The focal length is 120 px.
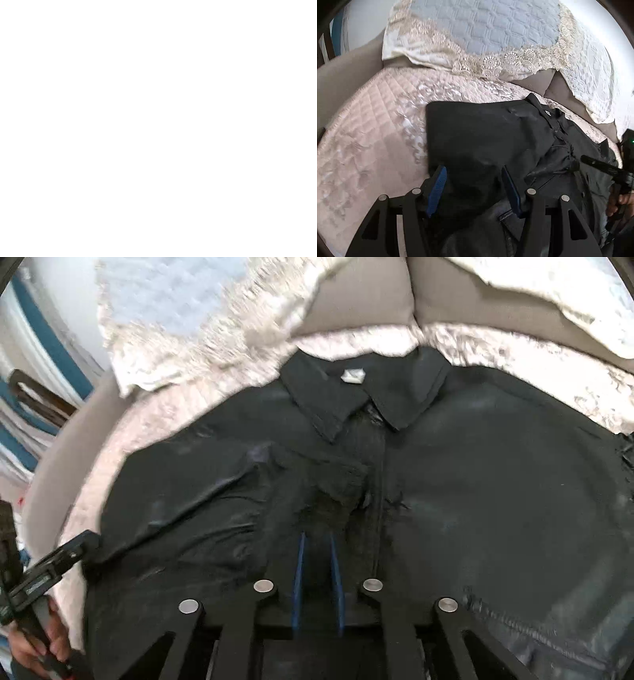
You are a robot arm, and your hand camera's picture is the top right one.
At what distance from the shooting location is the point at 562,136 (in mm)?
281

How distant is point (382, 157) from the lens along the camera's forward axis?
13.0cm

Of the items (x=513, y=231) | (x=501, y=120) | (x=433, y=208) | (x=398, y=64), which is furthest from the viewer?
(x=398, y=64)

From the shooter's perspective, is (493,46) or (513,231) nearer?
(513,231)

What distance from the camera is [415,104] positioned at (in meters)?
0.214

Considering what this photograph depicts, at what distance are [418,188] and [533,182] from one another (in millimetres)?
157

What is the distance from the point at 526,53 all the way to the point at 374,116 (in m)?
0.455

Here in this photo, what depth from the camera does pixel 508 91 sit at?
0.363m

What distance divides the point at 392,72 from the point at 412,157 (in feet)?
1.069

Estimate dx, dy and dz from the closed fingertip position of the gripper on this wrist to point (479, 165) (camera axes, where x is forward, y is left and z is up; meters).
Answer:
(0.018, -0.007, -0.002)

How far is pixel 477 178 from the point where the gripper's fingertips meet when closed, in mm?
17

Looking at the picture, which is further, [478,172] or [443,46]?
[443,46]

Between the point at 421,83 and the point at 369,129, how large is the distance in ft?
0.578

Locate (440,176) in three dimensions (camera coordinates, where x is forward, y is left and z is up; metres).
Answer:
(0.096, 0.028, -0.035)

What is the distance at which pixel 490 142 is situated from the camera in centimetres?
18.1

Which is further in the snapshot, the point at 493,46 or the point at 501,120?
the point at 493,46

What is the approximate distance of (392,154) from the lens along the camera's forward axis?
0.456ft

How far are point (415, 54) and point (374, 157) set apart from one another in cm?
33.5

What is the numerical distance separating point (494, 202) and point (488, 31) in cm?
42.8

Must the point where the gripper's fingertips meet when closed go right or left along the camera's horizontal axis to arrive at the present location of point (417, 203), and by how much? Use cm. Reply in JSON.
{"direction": "left", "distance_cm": 3.5}

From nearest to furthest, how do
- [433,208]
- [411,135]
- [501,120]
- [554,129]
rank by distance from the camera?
1. [433,208]
2. [411,135]
3. [501,120]
4. [554,129]

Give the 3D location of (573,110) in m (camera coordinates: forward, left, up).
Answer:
(0.461, -0.501, 0.127)

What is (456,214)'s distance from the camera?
98mm

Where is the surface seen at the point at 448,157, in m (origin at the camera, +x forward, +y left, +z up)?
(0.147, 0.032, -0.027)

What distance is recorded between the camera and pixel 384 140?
14.7 centimetres

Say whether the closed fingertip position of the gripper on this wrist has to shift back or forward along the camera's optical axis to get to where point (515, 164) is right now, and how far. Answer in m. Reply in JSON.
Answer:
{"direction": "forward", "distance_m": 0.038}

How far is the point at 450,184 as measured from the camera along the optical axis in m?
0.128
